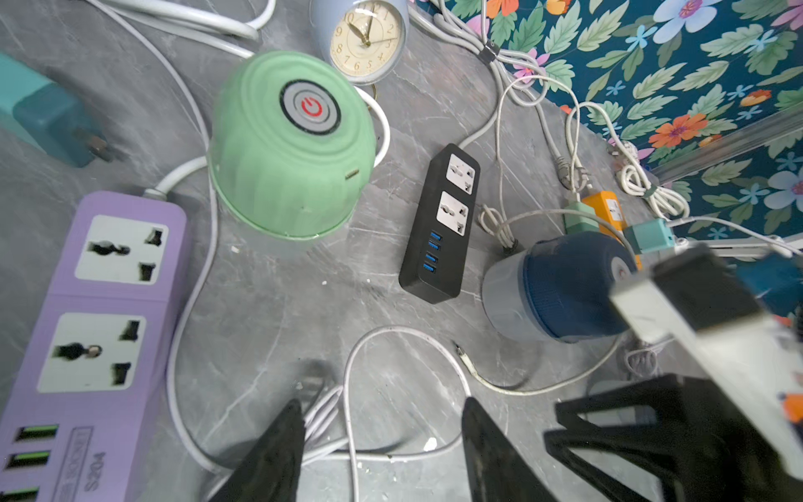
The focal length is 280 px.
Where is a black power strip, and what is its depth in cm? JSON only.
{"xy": [433, 265], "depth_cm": 24.7}
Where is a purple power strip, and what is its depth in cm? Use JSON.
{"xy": [85, 462], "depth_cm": 12.5}
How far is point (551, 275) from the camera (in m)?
0.23
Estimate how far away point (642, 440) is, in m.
0.15
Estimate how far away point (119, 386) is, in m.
0.14
